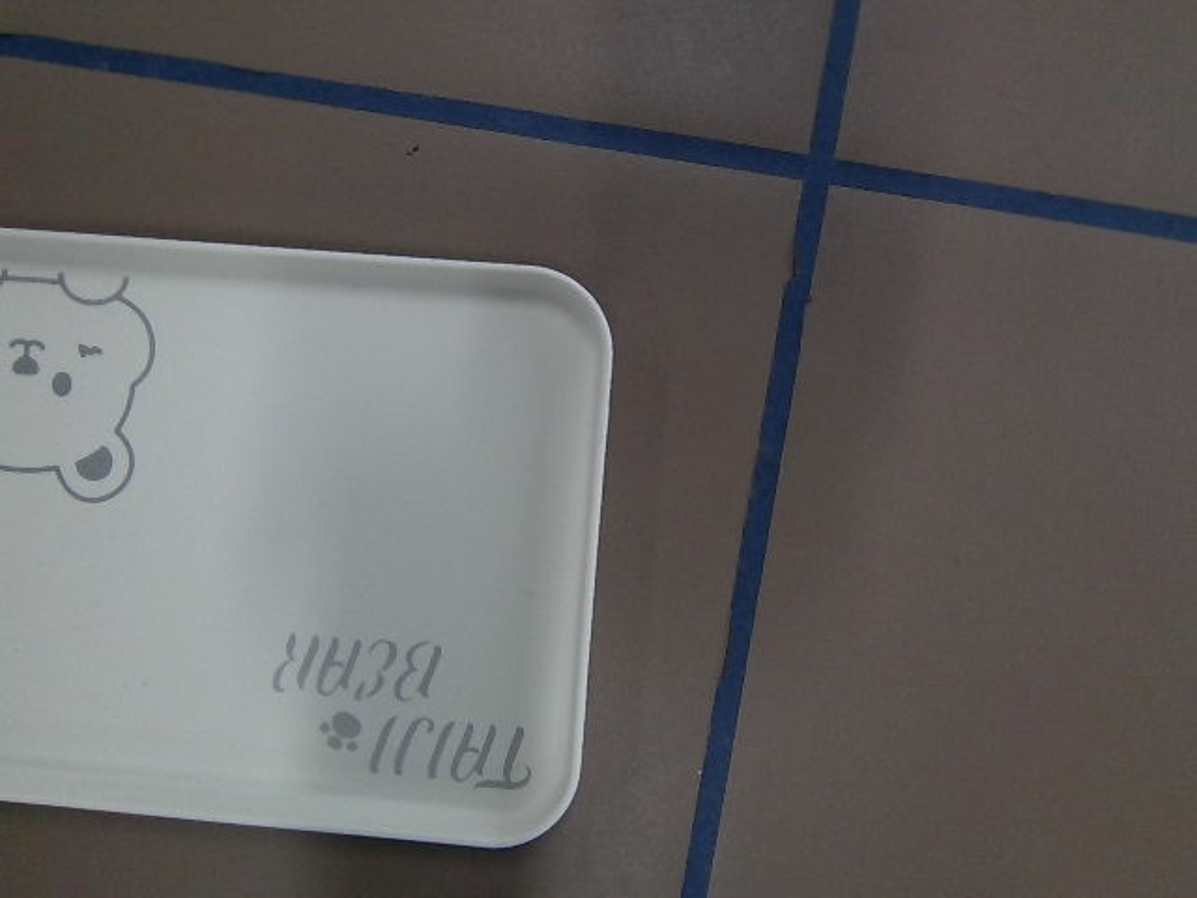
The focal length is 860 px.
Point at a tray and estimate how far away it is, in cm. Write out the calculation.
Location: (302, 477)
Edge pixels: (268, 825), (309, 252)
Size in the image = √((309 − 268)² + (825 − 252)²) = 574 px
Physical size ≈ 22.6 cm
Distance = focal length × physical size ÷ size in the image = 860 × 22.6 ÷ 574 = 33.9 cm
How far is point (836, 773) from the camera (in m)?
0.342
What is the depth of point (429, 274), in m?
0.340
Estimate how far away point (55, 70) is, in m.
0.347
